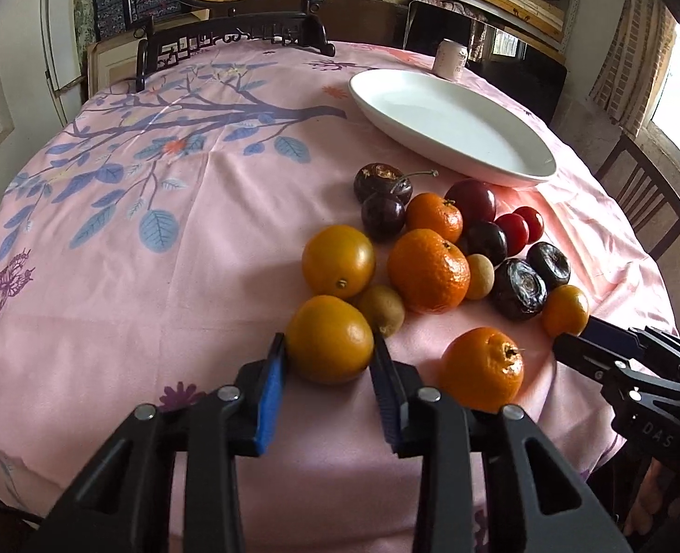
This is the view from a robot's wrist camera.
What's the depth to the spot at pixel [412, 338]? Around 138 millimeters
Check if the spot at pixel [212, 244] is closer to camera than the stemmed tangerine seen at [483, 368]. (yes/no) No
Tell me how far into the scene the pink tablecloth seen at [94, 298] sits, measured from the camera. Around 120 millimeters
